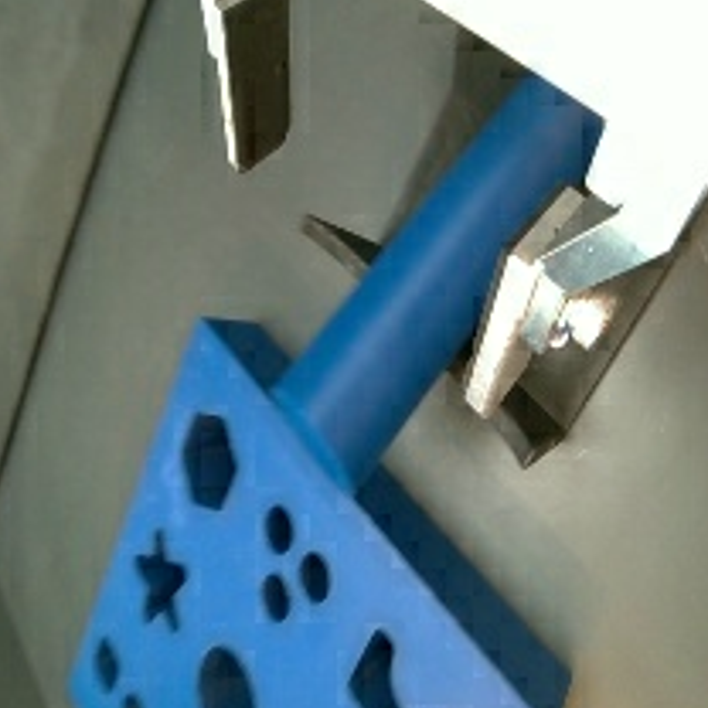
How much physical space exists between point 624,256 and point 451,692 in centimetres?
17.5

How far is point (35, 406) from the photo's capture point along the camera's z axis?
47.0cm

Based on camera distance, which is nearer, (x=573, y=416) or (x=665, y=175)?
(x=665, y=175)

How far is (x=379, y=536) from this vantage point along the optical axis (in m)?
0.243

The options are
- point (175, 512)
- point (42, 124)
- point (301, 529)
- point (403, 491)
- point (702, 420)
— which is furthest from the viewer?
point (42, 124)

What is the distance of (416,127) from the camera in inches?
11.44

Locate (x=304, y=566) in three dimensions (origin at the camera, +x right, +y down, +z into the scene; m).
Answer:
(-0.025, 0.081, 0.268)

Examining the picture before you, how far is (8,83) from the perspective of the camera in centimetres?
38.9

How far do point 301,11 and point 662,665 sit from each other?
32.2 cm

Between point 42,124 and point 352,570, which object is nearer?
point 352,570

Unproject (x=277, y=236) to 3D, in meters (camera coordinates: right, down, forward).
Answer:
(-0.049, -0.056, 0.336)

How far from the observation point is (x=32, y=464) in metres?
0.471

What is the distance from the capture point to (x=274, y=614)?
275 millimetres

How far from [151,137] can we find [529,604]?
0.348 meters

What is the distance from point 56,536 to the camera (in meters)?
0.451

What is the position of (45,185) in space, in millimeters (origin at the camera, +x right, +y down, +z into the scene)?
(-251, -103, 419)

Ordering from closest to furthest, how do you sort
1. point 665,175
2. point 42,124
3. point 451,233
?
1. point 665,175
2. point 451,233
3. point 42,124

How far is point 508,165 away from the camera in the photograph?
0.661 ft

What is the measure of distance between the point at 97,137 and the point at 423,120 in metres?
0.277

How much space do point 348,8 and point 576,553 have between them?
0.253 metres

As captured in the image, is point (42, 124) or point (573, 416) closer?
point (573, 416)

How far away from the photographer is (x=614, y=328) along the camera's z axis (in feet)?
0.776

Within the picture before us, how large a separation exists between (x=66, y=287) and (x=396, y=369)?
378 millimetres
